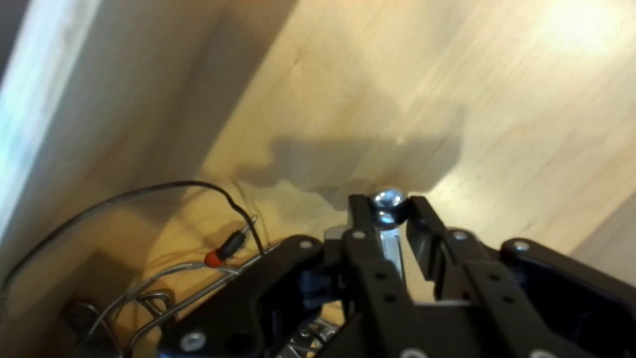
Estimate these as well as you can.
the spoon at x=391, y=243 depth from viewpoint	16.9 cm
the spot at pixel x=356, y=30 z-depth	16.7 cm
distance from camera to the spot at pixel x=588, y=286	10.0 cm
Euclidean distance the spoon at x=391, y=243 to the spot at pixel x=423, y=107	6.7 cm
camera depth of the spot at pixel x=199, y=228	20.4 cm
the spot at pixel x=583, y=157 range from camera	17.9 cm
proximity winner the spot at pixel x=231, y=313 vs the spot at pixel x=423, y=107	the spot at pixel x=231, y=313
